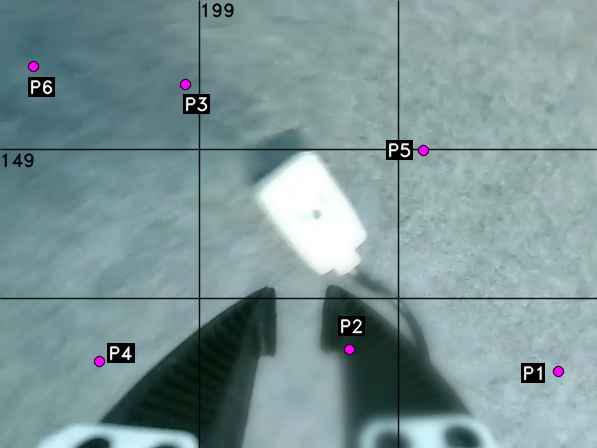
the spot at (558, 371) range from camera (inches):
10.3
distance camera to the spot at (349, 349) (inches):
4.0
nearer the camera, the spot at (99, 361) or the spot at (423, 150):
spot at (99, 361)
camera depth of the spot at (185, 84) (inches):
7.8
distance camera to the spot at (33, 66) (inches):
7.1
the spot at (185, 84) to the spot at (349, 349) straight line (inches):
5.9
